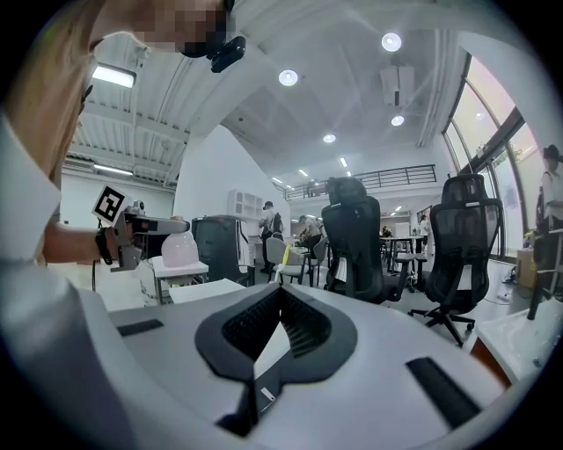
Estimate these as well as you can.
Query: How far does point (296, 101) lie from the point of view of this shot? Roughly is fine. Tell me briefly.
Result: The distance from the camera to point (296, 101) is 382cm.
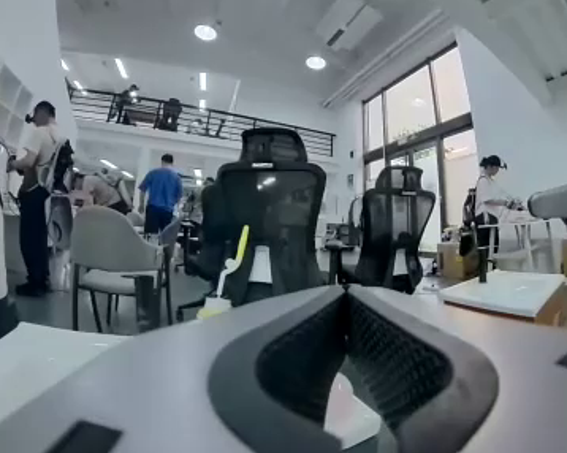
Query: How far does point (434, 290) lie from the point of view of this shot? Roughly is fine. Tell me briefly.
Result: The distance from the camera to point (434, 290) is 236cm.
